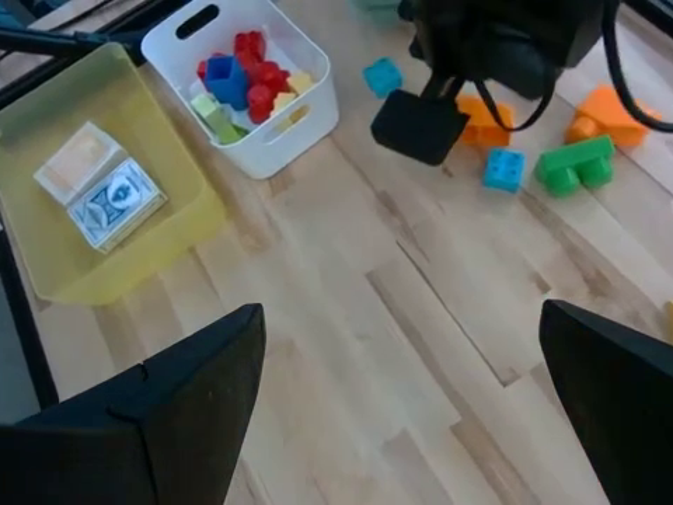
Relative to the point at (499, 268), how far back does the point at (258, 45) sit?
126 millimeters
Which one is closer to the lens, the point at (173, 326) or the point at (544, 89), in this image?
the point at (544, 89)
How far into the scene is the point at (32, 152), counting from the camera?
568 millimeters
Could you estimate how far the point at (366, 476) is from the camera?
379 millimeters
How far away from the viewer does the point at (534, 232) sit?
413 millimeters
